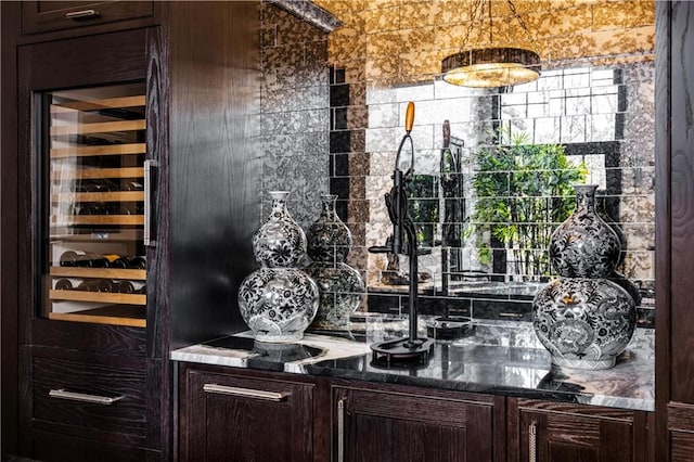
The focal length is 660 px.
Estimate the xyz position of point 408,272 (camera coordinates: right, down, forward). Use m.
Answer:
(0.22, 0.15, 2.41)

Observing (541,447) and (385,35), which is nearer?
(541,447)

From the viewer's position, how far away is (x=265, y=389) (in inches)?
78.7

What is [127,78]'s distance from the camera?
2.21 metres

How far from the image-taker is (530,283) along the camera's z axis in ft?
7.27

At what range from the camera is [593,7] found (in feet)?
7.02

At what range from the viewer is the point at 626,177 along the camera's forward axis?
6.82 feet

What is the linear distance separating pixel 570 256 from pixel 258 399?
1.01 meters

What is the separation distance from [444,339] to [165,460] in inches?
39.6

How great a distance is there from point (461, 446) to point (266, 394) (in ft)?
1.97

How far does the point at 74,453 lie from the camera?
7.53 feet

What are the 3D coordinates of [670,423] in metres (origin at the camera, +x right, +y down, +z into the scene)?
(0.75, 0.45, 1.54)

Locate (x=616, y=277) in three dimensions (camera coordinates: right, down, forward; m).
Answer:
(0.85, 0.15, 2.09)

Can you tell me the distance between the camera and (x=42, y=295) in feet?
7.77

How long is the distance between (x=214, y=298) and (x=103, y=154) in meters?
0.63

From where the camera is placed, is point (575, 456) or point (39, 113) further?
point (39, 113)

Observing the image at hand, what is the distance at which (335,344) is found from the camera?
2.24m

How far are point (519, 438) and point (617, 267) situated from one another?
0.72m

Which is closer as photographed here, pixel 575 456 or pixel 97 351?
pixel 575 456

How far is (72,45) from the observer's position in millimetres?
2297

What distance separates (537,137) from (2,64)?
1913 mm
